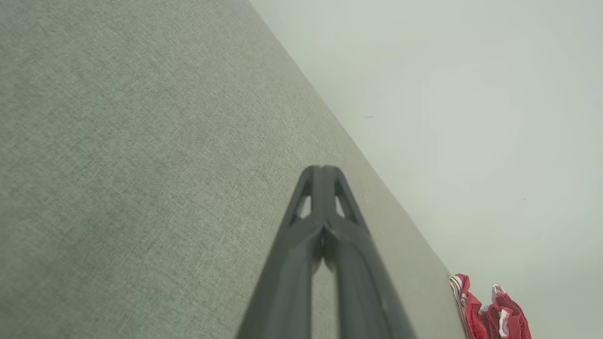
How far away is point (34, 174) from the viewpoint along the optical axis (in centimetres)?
13.5

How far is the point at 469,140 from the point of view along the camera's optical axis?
0.685m

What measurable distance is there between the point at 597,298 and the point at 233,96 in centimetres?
124.4

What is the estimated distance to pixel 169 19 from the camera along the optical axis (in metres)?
0.241

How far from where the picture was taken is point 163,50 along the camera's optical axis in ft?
0.726

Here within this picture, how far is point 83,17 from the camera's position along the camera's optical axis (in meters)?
0.181

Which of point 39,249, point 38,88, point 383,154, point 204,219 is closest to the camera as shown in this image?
point 39,249

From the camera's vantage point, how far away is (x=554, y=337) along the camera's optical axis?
3.466ft

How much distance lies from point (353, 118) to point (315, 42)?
0.175 m

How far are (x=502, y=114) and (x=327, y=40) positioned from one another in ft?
1.268

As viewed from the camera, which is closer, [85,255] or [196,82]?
[85,255]

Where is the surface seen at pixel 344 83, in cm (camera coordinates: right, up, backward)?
(8.6, 17.0, -64.0)

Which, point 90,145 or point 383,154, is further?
point 383,154

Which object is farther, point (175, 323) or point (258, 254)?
point (258, 254)

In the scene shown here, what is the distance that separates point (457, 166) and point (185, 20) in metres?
0.658

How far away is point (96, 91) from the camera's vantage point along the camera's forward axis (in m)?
0.170

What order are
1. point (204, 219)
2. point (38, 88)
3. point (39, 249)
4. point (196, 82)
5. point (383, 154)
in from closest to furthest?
point (39, 249) < point (38, 88) < point (204, 219) < point (196, 82) < point (383, 154)

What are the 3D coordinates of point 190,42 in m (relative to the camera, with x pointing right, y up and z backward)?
(-0.084, 0.097, -0.248)

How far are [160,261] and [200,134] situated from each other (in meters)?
0.088

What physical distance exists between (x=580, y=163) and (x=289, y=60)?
70.4 cm

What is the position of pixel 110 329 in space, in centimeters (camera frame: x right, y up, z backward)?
(-8.0, -6.7, -13.6)

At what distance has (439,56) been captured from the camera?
591mm

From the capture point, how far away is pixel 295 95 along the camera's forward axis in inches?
14.56
